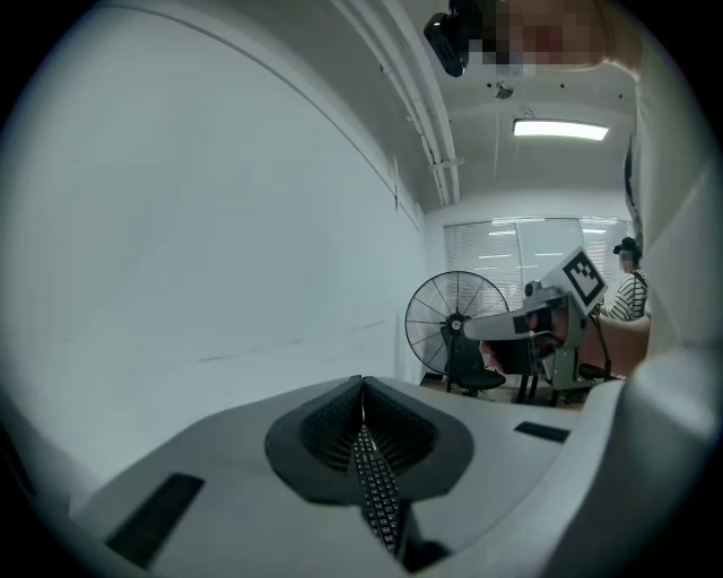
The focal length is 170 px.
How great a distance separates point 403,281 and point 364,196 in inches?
31.39

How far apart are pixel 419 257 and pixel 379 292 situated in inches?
45.63

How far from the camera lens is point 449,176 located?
1.69 meters

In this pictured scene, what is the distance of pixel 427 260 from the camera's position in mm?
2345

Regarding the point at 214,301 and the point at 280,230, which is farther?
the point at 280,230

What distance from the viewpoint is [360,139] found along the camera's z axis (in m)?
0.92

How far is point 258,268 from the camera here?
43.4 centimetres

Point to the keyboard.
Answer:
(376, 492)

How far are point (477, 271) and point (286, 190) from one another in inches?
94.92

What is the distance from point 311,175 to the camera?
1.926ft

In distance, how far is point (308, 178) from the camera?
0.58 metres

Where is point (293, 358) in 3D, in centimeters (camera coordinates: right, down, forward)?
(-22.2, 22.7, 52.2)

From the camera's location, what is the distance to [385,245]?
3.783 ft

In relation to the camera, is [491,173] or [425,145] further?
[491,173]

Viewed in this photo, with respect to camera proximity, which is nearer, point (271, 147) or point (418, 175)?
point (271, 147)

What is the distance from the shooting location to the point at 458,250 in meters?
2.19

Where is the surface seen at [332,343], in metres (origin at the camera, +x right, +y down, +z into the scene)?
(-0.115, 0.224, 0.687)

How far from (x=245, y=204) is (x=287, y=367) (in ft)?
1.66
